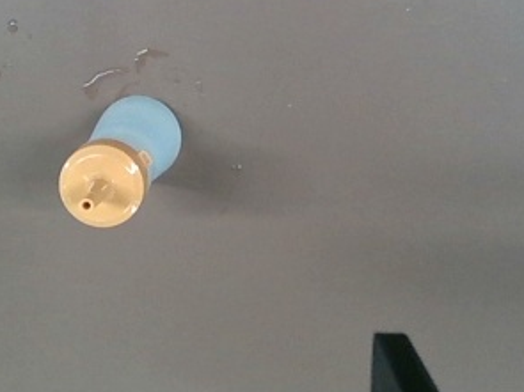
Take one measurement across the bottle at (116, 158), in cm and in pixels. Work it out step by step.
Physical size ≈ 4.8 cm
Endpoints: (90, 138), (149, 183)
Apparent size = sqrt((149 - 90)^2 + (183 - 138)^2) = 74 px
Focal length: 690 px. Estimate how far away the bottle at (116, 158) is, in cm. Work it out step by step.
Depth = focal length * physical size / apparent size = 690 * 4.8 / 74 = 44.8 cm
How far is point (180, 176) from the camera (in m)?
0.586
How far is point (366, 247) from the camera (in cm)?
58.9
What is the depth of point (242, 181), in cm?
58.5
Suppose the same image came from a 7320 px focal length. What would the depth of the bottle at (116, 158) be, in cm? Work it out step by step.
Depth = focal length * physical size / apparent size = 7320 * 4.8 / 74 = 474.8 cm
